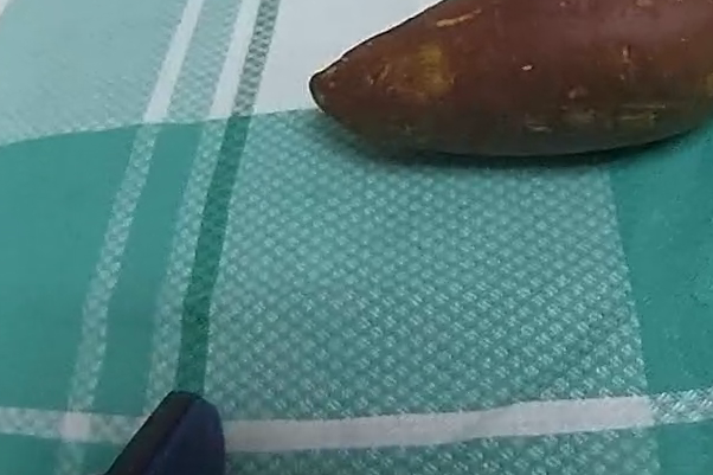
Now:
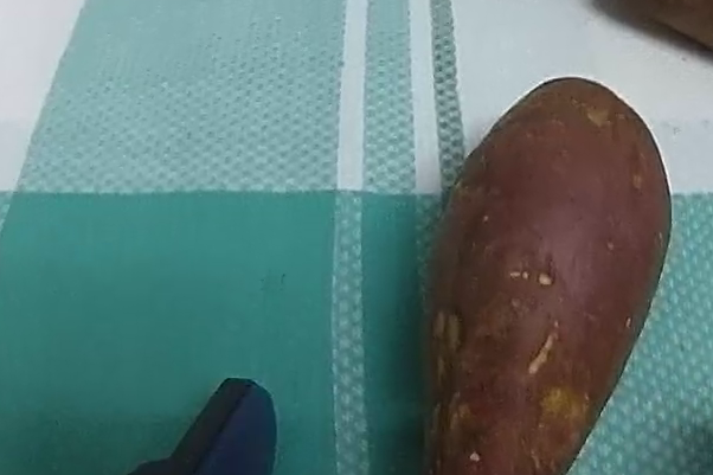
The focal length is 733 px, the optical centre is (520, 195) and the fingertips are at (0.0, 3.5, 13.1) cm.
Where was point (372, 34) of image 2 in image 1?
out of view
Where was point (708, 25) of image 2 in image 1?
out of view
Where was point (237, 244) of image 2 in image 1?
[58, 173]
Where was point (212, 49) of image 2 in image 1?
[86, 24]
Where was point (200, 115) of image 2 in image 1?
[61, 77]
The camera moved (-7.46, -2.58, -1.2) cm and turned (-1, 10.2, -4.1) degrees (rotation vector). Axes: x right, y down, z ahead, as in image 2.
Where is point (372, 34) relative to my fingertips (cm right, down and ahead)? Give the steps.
Match in image 1: out of view, so can't triangulate
Depth ~ 17.7 cm
Right of the camera ~ -3.7 cm
Down from the camera ~ -4.0 cm
Offset = (right, down, depth) - fingertips = (-3.7, -4.0, 17.7) - (0.0, 3.5, 13.1) = (-3.7, -7.5, 4.6) cm
Between the fingers? no
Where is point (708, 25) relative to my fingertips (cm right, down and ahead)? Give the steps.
Match in image 1: out of view, so can't triangulate
Depth ~ 18.5 cm
Right of the camera ~ 4.9 cm
Down from the camera ~ -4.5 cm
Offset = (right, down, depth) - fingertips = (4.9, -4.5, 18.5) - (0.0, 3.5, 13.1) = (4.9, -8.0, 5.4) cm
Between the fingers? no
